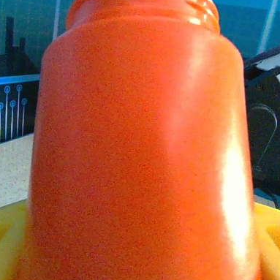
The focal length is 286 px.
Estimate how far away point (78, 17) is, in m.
0.068
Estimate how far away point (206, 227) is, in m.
0.049
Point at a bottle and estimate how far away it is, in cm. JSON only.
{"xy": [141, 151], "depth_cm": 4.9}
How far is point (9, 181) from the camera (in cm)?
54.0
